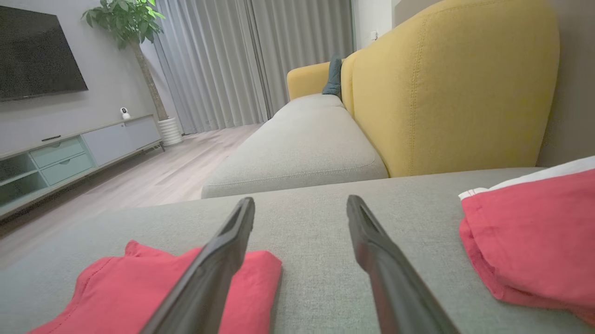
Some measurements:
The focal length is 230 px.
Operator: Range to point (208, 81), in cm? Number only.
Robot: 366.5
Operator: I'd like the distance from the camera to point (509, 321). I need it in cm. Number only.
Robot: 16.7
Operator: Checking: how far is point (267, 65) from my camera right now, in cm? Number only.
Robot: 348.3
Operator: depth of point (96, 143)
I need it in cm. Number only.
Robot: 210.7
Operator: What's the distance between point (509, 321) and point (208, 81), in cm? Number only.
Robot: 423.9
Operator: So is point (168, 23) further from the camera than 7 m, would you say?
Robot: No
